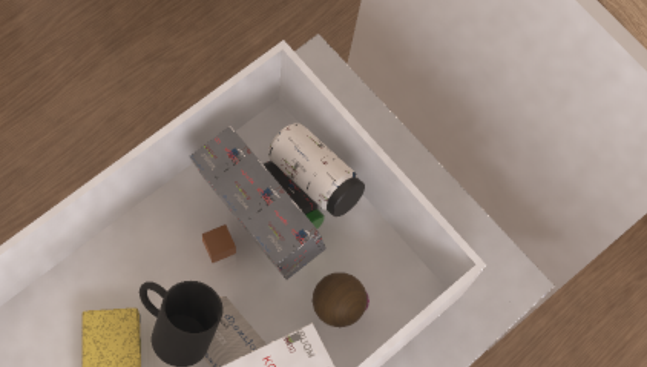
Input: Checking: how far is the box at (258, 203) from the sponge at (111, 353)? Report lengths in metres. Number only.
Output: 0.28
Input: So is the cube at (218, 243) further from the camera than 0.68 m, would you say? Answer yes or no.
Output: Yes
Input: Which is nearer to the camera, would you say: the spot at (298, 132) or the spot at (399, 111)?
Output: spot at (298, 132)
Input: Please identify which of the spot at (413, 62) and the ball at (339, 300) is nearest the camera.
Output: ball at (339, 300)
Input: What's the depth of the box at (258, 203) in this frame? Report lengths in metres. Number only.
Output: 1.41
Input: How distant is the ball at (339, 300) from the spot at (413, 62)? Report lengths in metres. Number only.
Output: 0.47
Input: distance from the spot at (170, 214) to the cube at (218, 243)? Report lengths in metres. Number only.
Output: 0.09
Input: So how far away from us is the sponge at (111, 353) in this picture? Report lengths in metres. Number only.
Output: 1.47
